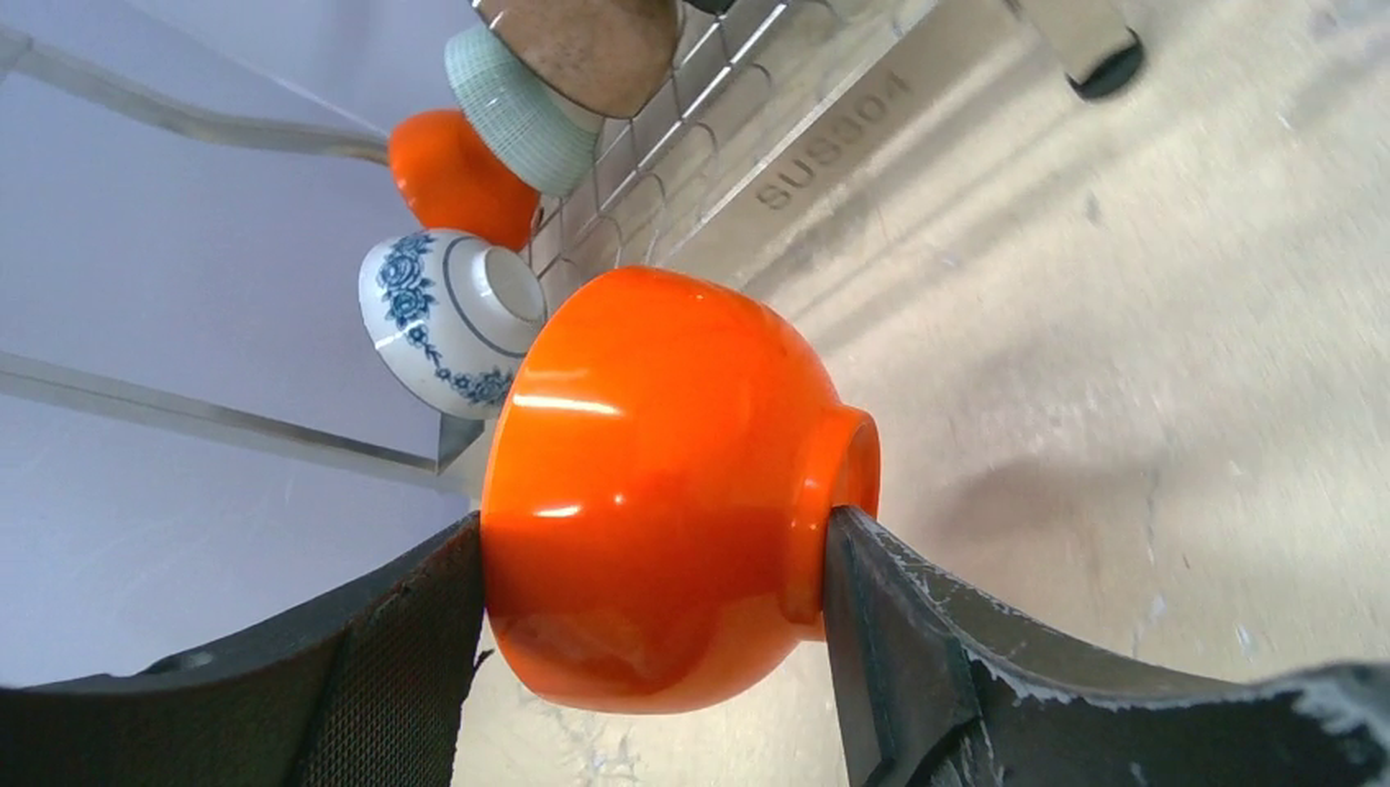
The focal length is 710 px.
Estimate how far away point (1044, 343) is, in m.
0.234
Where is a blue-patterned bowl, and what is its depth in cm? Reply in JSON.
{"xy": [451, 295], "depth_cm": 36.6}
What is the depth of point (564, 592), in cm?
12.6
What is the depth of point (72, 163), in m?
0.484
